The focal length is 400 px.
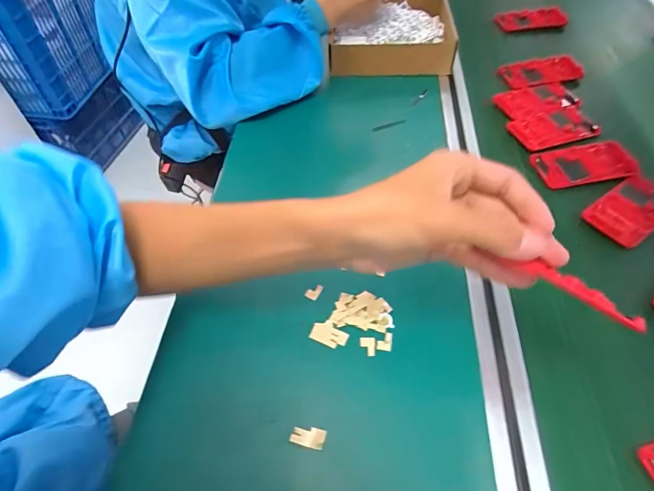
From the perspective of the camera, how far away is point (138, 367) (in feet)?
2.940

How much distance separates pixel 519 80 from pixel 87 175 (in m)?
0.636

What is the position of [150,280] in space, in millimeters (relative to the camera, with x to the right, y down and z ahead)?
(-151, 30, 342)

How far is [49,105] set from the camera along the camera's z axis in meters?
1.264

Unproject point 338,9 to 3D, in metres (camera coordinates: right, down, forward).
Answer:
(0.020, -0.407, 0.688)

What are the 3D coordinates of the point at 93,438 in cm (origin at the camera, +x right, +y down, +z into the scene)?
(-22.4, 18.5, 38.2)

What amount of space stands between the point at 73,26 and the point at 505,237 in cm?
151.9

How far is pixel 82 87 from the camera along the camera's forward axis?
1323 mm

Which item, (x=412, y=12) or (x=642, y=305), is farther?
(x=412, y=12)

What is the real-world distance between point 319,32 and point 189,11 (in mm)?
193

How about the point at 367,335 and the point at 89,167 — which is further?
the point at 367,335

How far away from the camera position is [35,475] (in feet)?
1.134

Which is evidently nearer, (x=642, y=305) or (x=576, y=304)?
(x=576, y=304)

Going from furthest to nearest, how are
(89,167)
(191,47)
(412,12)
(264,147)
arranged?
(412,12)
(264,147)
(191,47)
(89,167)

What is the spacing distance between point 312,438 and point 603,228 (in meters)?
0.391

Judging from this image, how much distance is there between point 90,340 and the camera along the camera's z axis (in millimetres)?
857

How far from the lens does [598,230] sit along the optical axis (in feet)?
1.485

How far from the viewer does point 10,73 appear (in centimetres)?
118.6

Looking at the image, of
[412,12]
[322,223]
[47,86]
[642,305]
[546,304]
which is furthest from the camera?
[47,86]

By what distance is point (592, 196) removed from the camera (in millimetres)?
480

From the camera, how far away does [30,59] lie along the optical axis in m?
1.138

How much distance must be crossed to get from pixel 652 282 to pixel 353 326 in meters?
0.311

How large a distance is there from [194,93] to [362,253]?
440 millimetres
